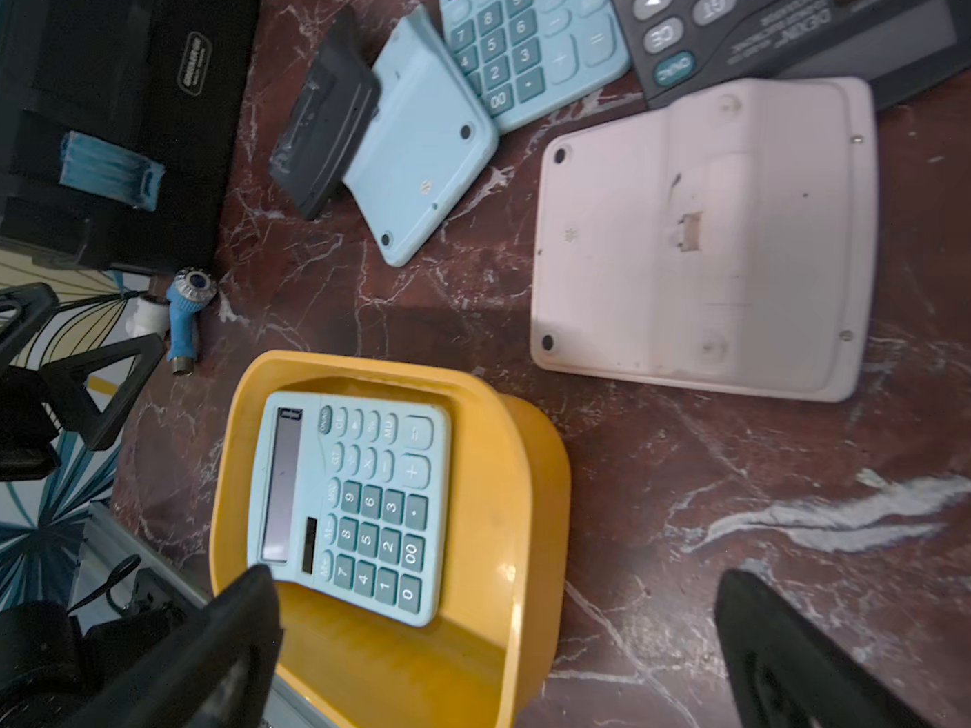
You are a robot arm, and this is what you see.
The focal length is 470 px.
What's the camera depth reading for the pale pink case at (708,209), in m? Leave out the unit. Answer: 0.185
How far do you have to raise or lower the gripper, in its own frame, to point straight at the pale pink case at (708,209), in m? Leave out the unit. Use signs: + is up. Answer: 0.045
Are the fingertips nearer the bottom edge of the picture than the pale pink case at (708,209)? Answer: yes
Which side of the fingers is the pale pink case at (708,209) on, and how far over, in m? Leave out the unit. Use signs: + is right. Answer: 0.084
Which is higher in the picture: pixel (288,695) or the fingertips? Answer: the fingertips
